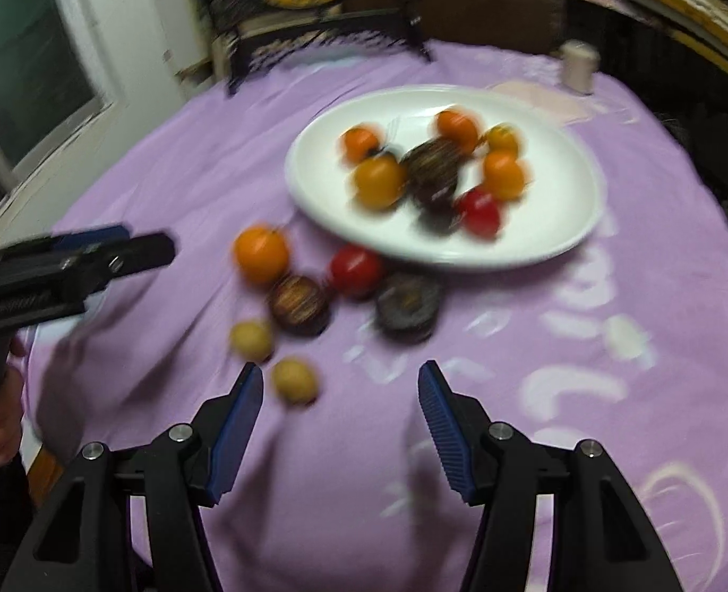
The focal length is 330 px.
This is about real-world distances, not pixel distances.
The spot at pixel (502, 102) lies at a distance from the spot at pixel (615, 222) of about 16.9 cm.
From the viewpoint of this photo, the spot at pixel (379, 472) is 13.7 cm away.
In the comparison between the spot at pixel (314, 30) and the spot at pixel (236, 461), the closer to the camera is the spot at pixel (236, 461).
